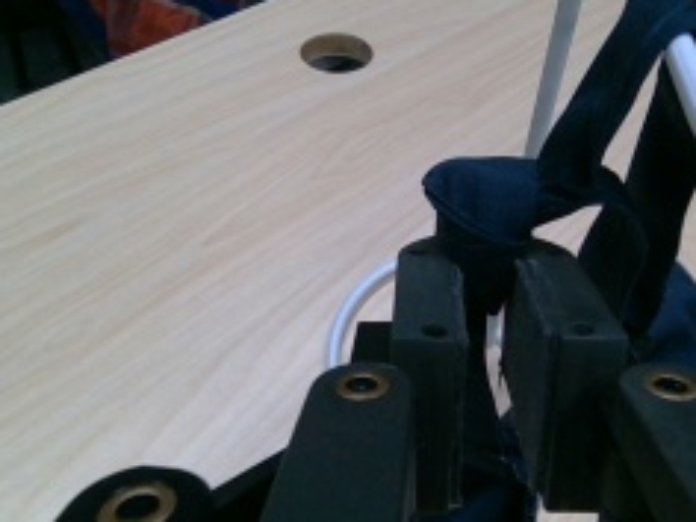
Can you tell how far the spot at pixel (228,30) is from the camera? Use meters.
0.476 meters
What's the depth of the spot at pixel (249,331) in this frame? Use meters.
0.301 meters
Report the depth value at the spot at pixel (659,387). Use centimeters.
7.2 centimeters
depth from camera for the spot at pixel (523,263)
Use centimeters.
10.2 centimeters
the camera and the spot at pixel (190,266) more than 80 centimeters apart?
no
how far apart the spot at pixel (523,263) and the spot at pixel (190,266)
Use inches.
9.8 inches
